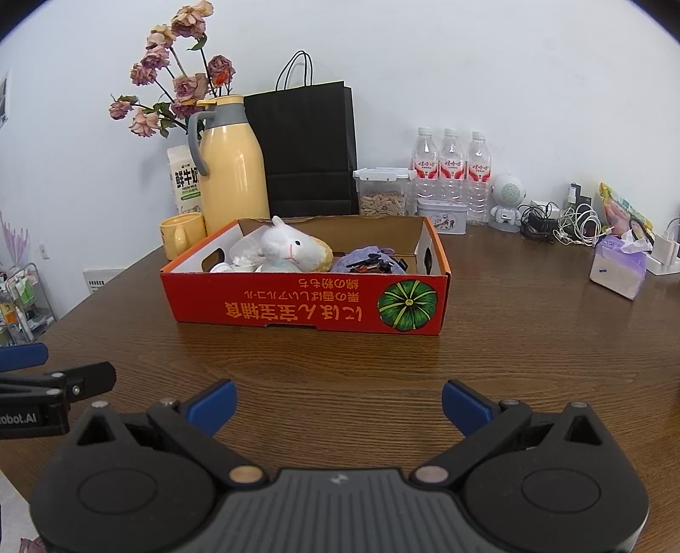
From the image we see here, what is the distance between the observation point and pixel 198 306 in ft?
1.150

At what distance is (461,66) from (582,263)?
51.8 cm

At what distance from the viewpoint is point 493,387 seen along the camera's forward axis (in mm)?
252

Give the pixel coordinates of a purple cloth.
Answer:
[343,265]

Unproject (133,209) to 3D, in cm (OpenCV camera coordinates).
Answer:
(-71.7, -33.7, 88.5)

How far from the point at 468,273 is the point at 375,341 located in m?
0.229

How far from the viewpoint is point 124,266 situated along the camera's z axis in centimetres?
101.3

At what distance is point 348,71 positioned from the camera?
601 mm

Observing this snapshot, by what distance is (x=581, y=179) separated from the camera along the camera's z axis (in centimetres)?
60.1

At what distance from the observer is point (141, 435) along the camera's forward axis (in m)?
0.072

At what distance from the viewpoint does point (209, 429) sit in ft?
0.339

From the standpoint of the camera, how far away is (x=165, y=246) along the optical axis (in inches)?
22.42

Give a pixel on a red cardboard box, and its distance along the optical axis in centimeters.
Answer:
(306,302), 32.3 centimeters

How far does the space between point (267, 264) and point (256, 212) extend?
0.292 metres

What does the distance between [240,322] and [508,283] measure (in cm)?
37.7

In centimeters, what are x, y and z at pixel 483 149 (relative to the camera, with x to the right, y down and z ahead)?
(32.7, -36.0, 60.8)

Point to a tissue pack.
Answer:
(619,272)

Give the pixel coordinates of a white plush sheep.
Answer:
(289, 247)

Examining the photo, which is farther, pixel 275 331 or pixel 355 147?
pixel 355 147

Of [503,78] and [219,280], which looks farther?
[503,78]

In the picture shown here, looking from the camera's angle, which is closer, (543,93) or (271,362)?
(271,362)
